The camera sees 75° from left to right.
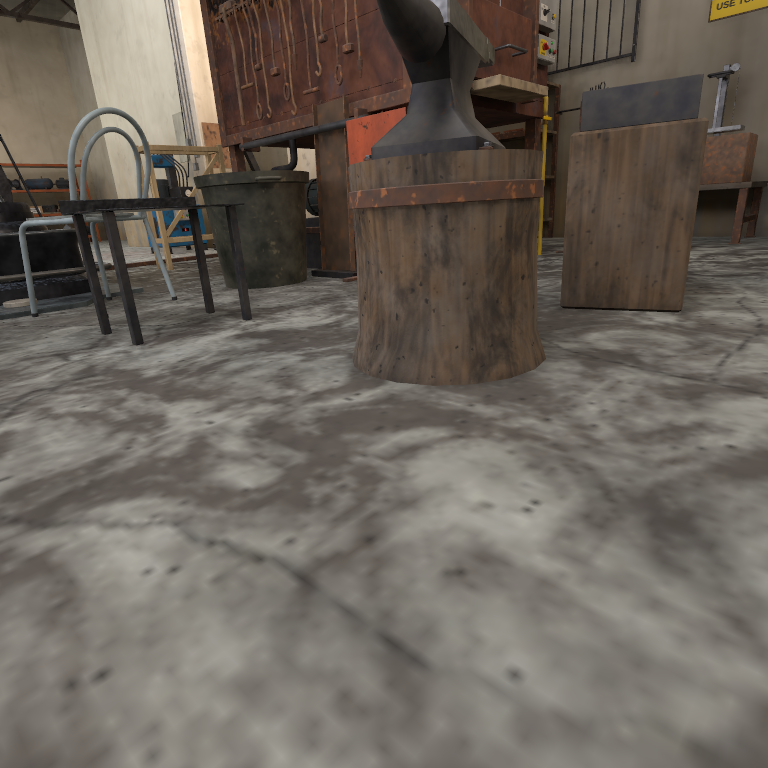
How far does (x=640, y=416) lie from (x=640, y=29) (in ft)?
15.636

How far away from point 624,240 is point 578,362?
70.7cm

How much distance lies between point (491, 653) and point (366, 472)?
375 millimetres

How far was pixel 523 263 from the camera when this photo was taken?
1.165 metres

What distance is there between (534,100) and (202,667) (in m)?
3.592

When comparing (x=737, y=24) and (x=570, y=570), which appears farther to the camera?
(x=737, y=24)

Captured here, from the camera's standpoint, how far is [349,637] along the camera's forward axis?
494mm

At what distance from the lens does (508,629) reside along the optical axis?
1.615 ft

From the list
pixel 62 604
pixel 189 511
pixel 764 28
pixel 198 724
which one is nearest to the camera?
pixel 198 724

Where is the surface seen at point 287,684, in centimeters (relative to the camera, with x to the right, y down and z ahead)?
(-8.7, 27.1, 44.9)

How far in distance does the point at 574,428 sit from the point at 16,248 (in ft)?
10.065

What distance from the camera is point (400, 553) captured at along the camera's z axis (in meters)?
0.610

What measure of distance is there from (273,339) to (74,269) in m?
1.770

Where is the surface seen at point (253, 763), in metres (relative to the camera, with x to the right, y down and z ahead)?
(-0.101, 0.294, 0.386)

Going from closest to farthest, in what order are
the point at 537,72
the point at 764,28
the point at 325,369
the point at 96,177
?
the point at 325,369 < the point at 537,72 < the point at 764,28 < the point at 96,177

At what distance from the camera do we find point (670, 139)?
5.126ft

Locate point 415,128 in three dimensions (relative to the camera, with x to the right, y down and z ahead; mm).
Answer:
(71, -572, 1116)

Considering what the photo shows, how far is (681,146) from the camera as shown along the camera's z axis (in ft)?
5.102

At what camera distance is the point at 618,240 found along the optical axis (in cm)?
171.9

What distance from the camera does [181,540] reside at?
0.660 meters

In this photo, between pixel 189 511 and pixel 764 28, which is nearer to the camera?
pixel 189 511

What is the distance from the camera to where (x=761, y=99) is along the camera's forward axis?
3.807m
